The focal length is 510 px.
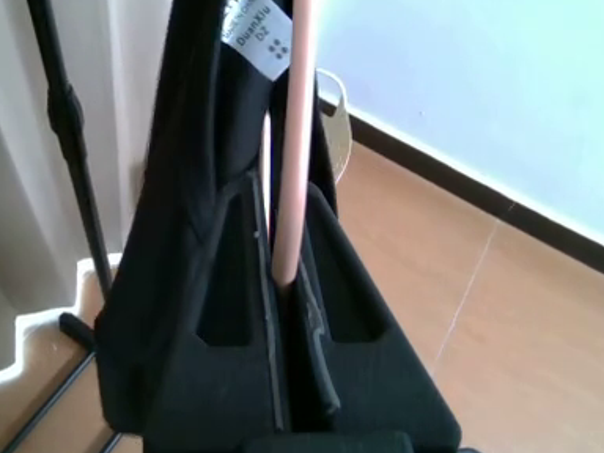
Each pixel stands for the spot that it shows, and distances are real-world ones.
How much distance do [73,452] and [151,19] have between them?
0.87 meters

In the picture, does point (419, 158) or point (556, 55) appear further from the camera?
point (419, 158)

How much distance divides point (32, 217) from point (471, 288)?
3.755 ft

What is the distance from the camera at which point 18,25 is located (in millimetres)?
603

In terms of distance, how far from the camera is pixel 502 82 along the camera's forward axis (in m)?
1.37

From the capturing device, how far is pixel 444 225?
1601 mm

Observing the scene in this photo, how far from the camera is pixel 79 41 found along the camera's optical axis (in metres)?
0.73

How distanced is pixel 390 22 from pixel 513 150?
487 millimetres

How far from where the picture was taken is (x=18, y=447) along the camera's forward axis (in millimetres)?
994

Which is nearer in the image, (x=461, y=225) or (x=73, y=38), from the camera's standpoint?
(x=73, y=38)

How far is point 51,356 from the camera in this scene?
1106 mm

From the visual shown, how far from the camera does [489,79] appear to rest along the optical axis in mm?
1379

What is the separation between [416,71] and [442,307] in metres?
0.65

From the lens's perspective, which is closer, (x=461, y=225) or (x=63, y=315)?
(x=63, y=315)

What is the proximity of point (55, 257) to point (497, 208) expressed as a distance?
4.135 feet

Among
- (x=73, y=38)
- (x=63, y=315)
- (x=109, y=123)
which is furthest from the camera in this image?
(x=63, y=315)

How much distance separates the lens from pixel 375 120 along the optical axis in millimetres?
1669

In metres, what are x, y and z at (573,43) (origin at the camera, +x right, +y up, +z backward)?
(0.603, 0.413, -1.219)

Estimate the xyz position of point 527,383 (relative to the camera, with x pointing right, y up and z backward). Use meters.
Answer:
(0.549, -0.386, -1.348)

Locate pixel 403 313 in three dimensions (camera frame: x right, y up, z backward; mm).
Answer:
(260, -228, -1391)

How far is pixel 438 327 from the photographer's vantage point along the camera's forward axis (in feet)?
4.56

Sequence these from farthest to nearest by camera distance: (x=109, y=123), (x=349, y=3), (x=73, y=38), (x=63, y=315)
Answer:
(x=349, y=3)
(x=63, y=315)
(x=109, y=123)
(x=73, y=38)

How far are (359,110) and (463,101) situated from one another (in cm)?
33.2
